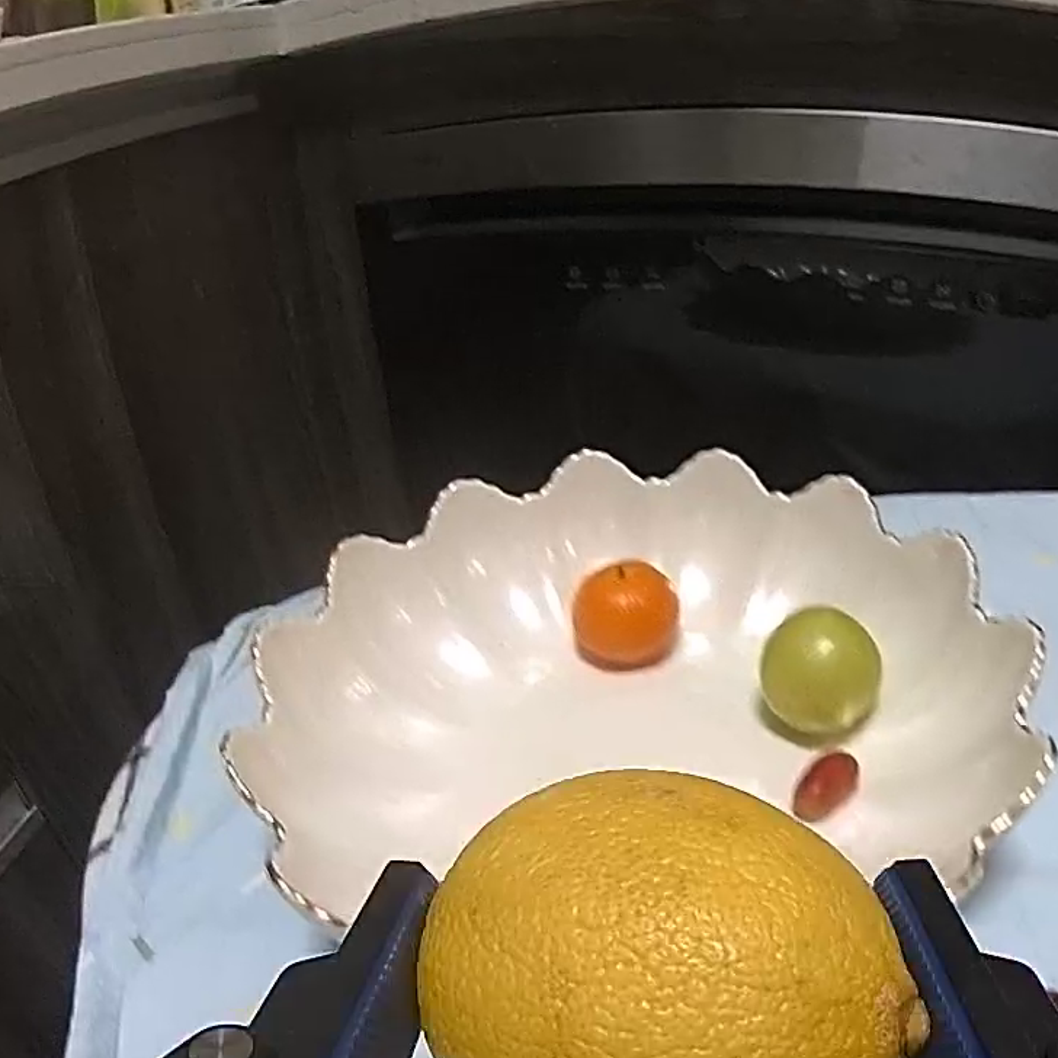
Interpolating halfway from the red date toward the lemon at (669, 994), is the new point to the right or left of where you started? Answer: Left
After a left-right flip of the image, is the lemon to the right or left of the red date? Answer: Right
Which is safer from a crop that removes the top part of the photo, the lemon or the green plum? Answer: The lemon
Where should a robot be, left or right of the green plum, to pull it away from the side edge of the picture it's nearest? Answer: Left
